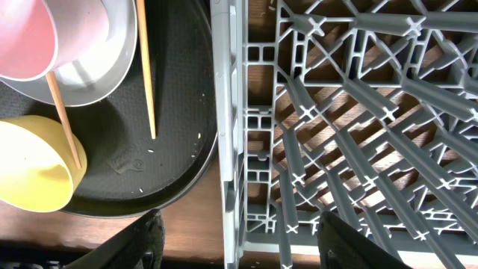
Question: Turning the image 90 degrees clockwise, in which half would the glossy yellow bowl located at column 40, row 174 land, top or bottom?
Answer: top

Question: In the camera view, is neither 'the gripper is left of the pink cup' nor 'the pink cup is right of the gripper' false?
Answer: no

